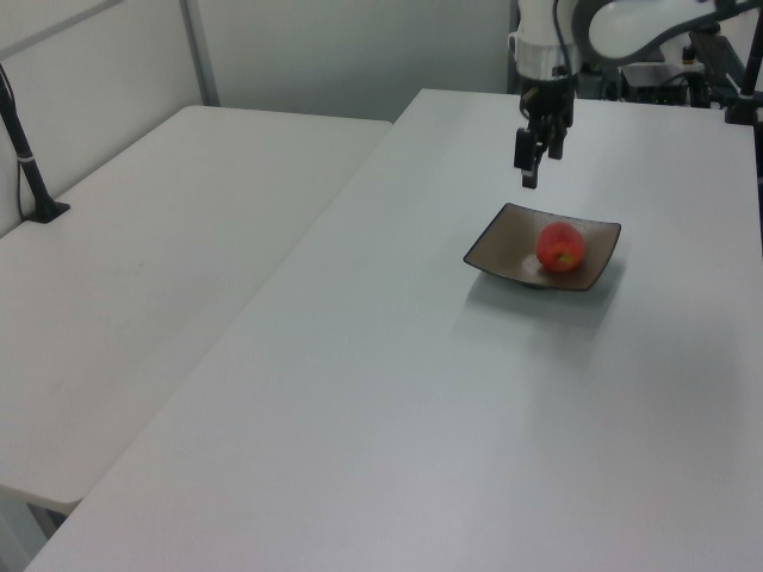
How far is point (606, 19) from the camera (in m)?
0.817
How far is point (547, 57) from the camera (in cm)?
95.2
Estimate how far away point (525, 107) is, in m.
1.027
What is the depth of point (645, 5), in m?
0.804
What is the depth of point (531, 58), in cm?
96.4
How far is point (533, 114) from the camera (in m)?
1.020
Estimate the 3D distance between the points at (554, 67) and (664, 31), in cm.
16.7
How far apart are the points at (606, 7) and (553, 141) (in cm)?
32.2
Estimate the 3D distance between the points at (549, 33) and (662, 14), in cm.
16.2
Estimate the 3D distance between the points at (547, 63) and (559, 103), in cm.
6.6
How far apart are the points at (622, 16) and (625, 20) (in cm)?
0.6
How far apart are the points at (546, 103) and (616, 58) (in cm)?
16.3
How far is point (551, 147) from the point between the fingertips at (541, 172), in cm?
4.8
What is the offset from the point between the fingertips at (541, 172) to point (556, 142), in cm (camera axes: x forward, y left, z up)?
0.7, -2.4, 4.7
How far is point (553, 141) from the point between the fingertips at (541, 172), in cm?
5.4
